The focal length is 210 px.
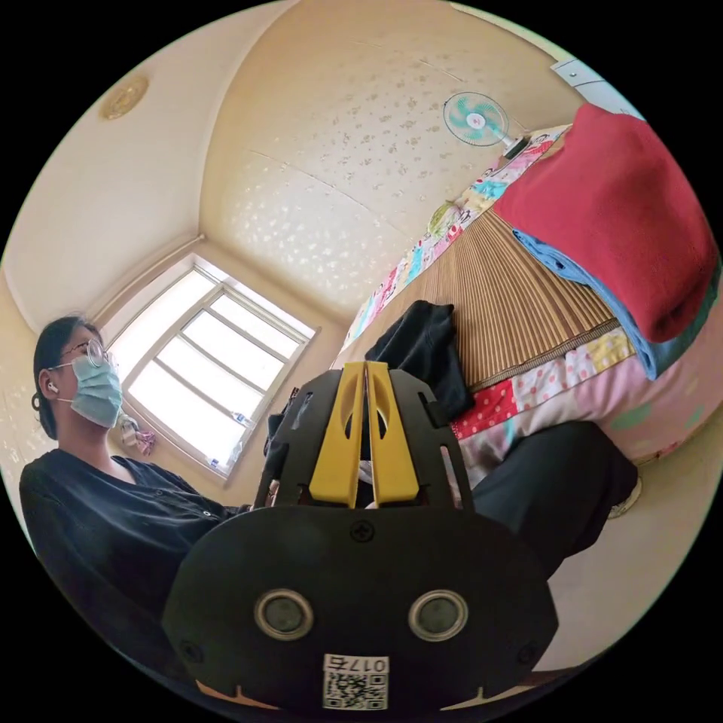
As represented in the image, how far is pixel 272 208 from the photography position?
1874mm

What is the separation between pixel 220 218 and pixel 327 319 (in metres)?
2.144

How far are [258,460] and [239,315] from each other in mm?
1896

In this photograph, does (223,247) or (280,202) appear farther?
(223,247)

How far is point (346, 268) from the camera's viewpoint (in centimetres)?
223.9

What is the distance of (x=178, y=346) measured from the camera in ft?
6.671

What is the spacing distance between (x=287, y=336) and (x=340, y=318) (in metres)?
0.759

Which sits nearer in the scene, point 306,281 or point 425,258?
point 425,258

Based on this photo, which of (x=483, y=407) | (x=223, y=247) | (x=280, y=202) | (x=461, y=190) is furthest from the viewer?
(x=223, y=247)

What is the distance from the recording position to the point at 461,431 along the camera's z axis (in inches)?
13.31

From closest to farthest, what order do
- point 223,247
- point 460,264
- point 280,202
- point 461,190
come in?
point 460,264 < point 461,190 < point 280,202 < point 223,247

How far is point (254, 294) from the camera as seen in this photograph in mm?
2549

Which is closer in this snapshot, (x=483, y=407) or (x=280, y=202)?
(x=483, y=407)

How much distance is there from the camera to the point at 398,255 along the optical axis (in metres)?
1.923

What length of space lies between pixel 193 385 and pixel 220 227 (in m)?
2.189

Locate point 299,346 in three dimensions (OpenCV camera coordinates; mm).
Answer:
(-777, -281, 2716)

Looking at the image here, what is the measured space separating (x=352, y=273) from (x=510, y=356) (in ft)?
7.383

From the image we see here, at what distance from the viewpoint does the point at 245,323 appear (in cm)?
257.3

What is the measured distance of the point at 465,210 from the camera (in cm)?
100.2

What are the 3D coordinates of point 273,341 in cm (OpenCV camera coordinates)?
(-112.6, -35.1, 265.1)

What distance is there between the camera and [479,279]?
20.08 inches

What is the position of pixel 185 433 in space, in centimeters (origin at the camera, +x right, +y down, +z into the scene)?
(-181.9, 68.4, 173.1)

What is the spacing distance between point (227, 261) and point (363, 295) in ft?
6.724
